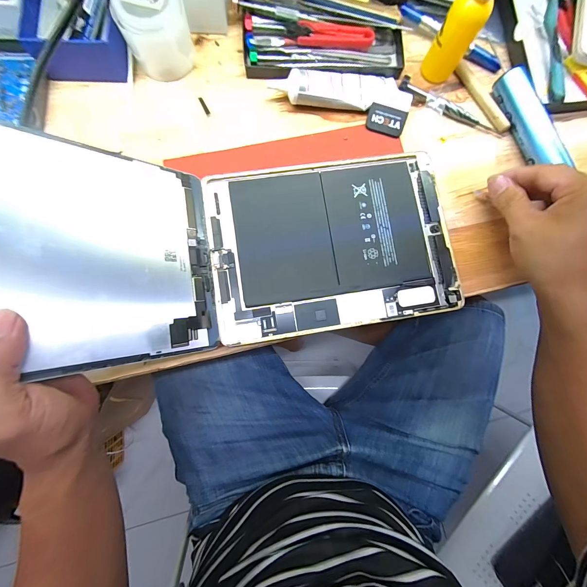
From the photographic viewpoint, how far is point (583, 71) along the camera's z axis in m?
0.320

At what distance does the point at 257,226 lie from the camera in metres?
0.273

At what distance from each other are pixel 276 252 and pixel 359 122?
0.171 m

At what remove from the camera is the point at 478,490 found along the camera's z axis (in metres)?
0.534

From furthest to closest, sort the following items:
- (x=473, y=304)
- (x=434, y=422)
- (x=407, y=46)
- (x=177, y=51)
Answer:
(x=473, y=304), (x=434, y=422), (x=407, y=46), (x=177, y=51)

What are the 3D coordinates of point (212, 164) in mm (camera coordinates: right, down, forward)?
(-83, -131, 281)

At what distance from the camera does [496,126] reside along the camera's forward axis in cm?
31.0

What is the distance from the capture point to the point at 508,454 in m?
0.538

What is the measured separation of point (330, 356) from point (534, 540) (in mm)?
618

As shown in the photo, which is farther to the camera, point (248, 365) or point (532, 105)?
point (248, 365)

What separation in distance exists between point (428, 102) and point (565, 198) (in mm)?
170

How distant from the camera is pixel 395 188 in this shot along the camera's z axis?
284mm

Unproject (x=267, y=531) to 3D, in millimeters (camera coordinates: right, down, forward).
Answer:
(-29, 266, 308)

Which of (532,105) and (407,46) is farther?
(407,46)

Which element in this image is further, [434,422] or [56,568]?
[434,422]

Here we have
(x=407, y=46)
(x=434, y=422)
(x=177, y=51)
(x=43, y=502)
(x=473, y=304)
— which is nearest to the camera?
(x=43, y=502)

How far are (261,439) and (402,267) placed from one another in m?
0.306

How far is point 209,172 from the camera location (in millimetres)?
276

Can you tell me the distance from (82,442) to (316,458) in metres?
0.291

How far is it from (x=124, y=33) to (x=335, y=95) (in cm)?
21.0

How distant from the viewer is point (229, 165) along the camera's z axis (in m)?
0.283

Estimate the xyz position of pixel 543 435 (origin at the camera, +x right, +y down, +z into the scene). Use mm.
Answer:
(252, 143, 278)

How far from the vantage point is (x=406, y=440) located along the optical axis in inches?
16.12
